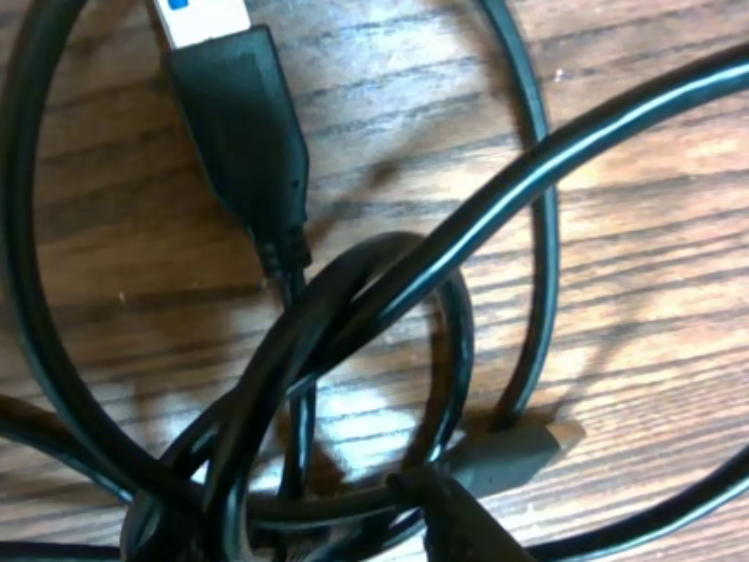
Question: Which side of the fingers is the small connector at <203, 14> on, and how far over?
Answer: left by 1.8 centimeters

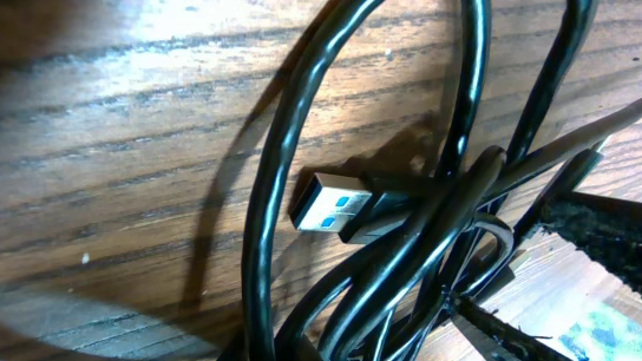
Question: Which side of the fingers is the small connector on, and how far over?
Answer: right by 1.3 centimeters

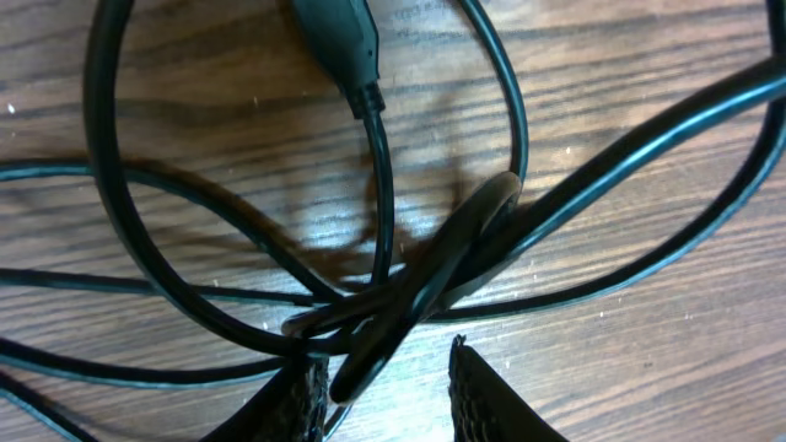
Question: Which side of the fingers is the plug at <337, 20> on, and how far over?
Answer: left by 1.2 centimeters

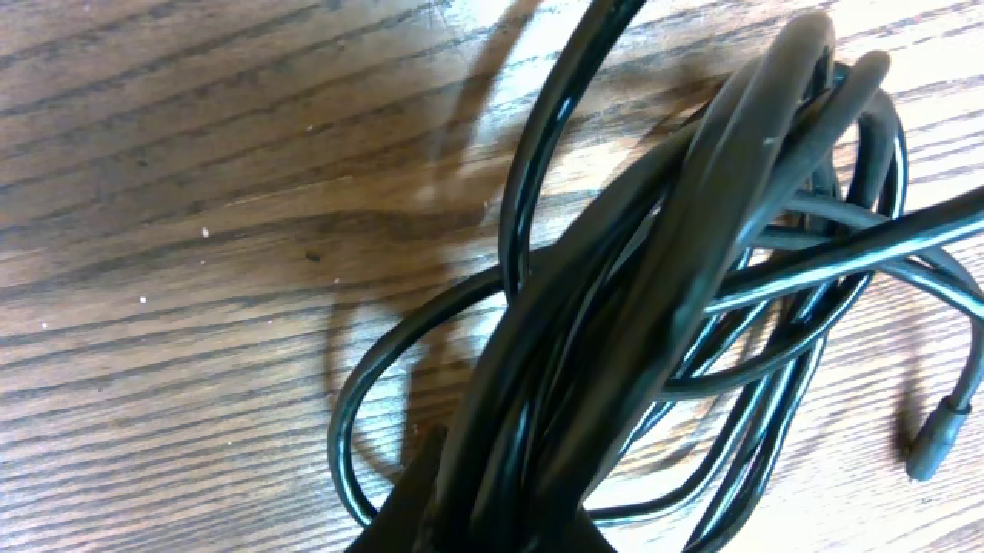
Question: Which side of the fingers is the small connector on, and how far over?
Answer: right by 14.0 centimeters

